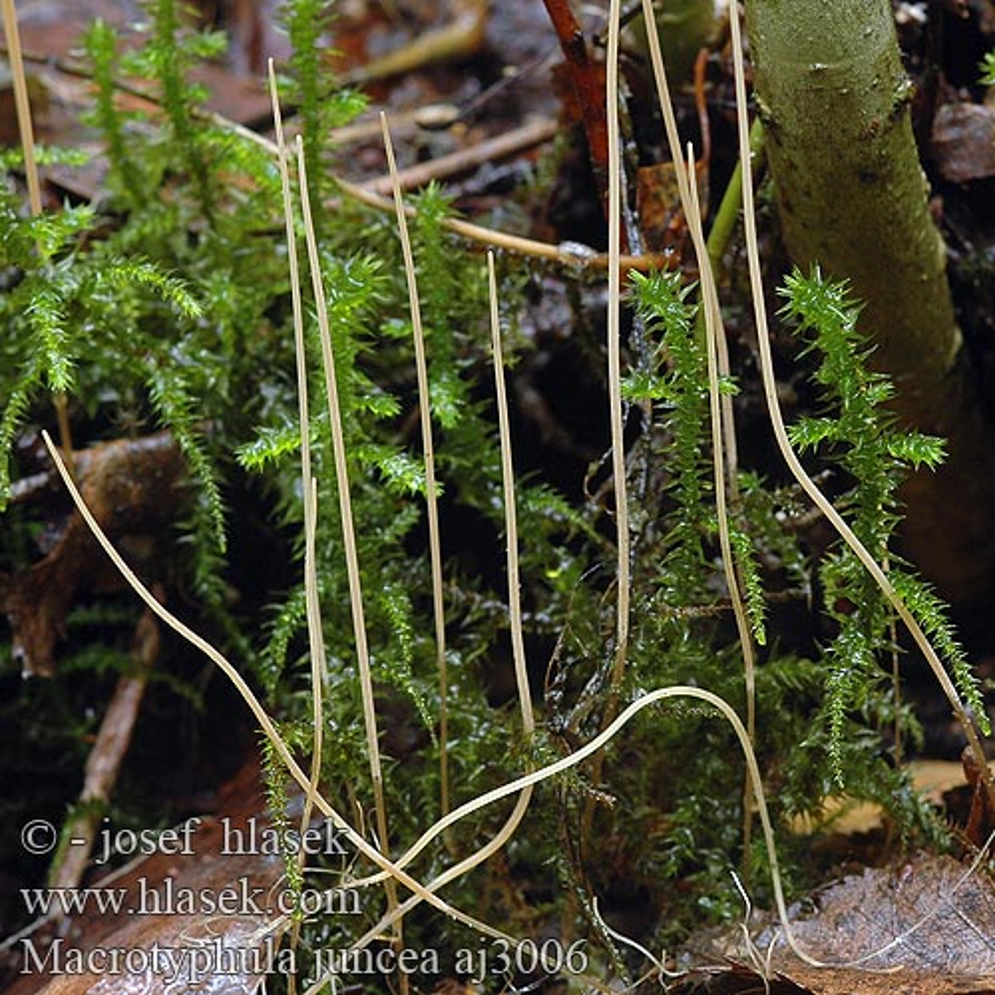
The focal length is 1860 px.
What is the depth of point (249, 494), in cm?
18.5
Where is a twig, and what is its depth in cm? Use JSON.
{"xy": [468, 158], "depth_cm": 21.4}
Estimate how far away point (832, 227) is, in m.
0.158
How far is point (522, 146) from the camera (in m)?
0.212
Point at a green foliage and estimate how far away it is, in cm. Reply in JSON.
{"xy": [862, 504], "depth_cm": 15.5}
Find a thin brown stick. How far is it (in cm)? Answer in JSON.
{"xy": [108, 757], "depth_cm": 17.7}
